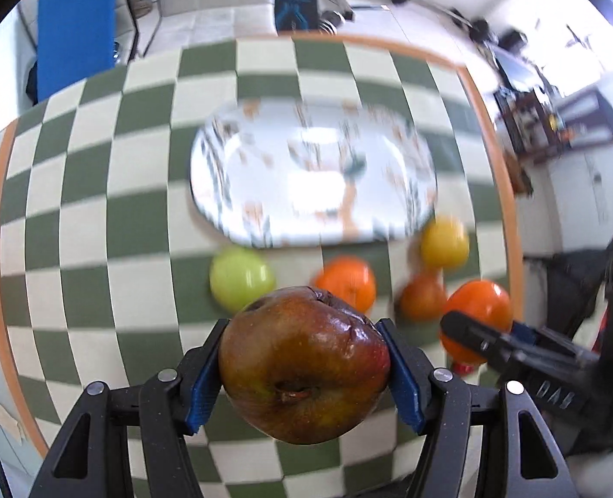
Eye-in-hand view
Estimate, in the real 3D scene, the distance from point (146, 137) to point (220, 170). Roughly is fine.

11 centimeters.

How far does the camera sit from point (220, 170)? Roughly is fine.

26 centimeters.

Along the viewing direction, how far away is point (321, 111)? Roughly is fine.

27 centimeters.

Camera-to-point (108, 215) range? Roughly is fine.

24 centimeters.

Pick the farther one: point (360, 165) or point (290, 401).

Point (360, 165).

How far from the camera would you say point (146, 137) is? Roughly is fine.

25 centimeters.

